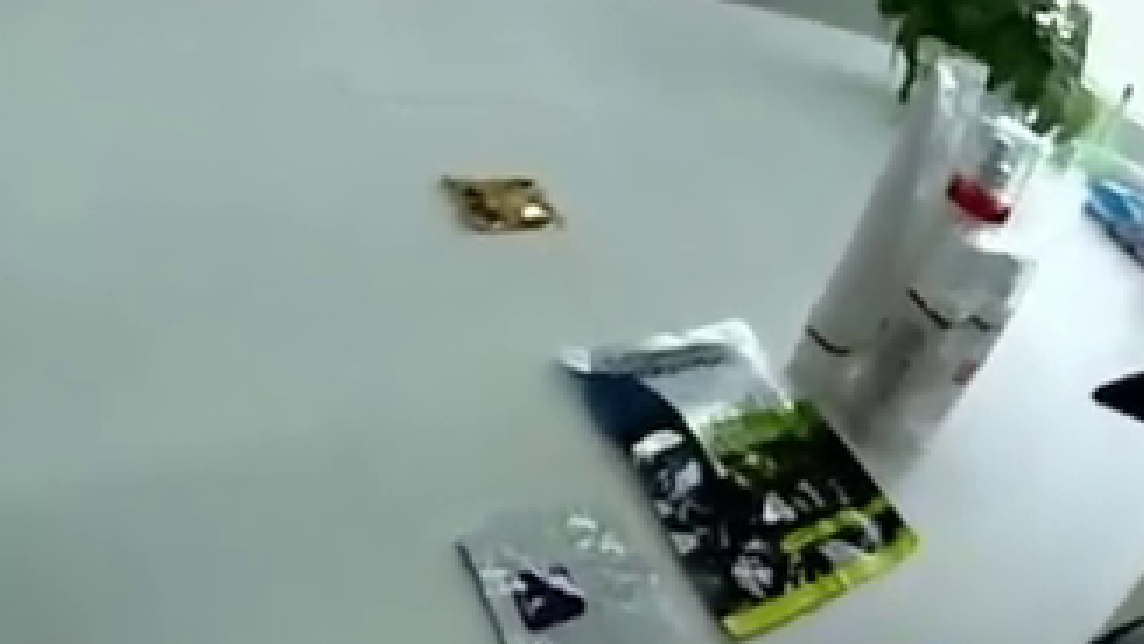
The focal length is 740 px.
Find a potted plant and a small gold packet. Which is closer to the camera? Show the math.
Potted plant: at (988, 12), depth ≈ 74.1 cm
Small gold packet: at (491, 204), depth ≈ 44.6 cm
Comparison: 44.6 < 74.1
Answer: small gold packet
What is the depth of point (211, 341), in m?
0.317
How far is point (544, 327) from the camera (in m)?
0.365
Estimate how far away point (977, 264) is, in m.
0.274
